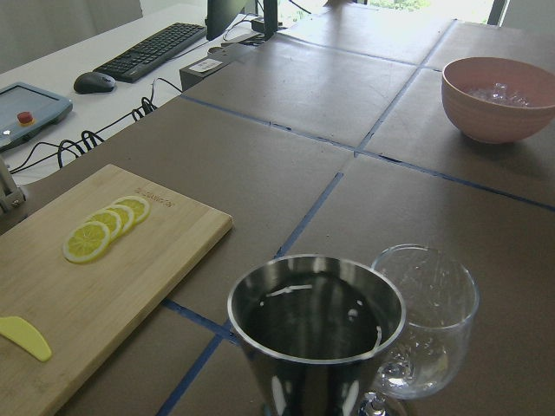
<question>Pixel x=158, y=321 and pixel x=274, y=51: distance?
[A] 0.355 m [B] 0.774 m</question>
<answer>B</answer>
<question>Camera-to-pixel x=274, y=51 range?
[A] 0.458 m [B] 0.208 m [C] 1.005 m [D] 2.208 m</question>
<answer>C</answer>
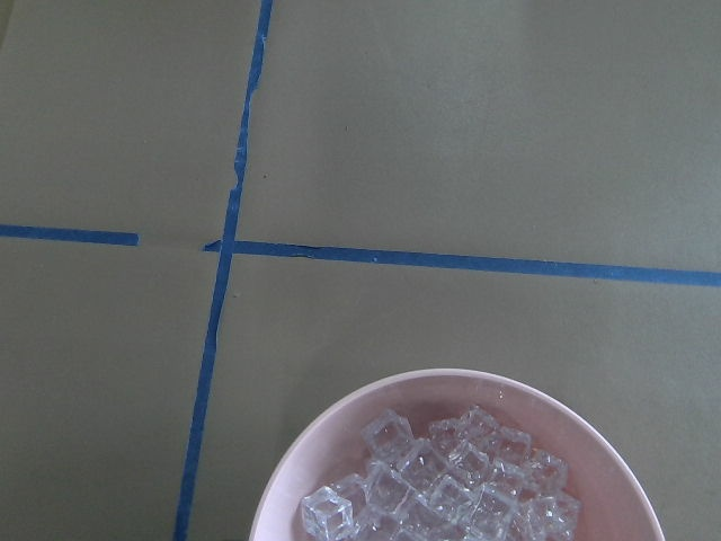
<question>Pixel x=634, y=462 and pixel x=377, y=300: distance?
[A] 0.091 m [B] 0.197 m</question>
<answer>B</answer>
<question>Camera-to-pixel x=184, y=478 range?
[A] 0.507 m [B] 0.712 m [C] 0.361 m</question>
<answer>C</answer>
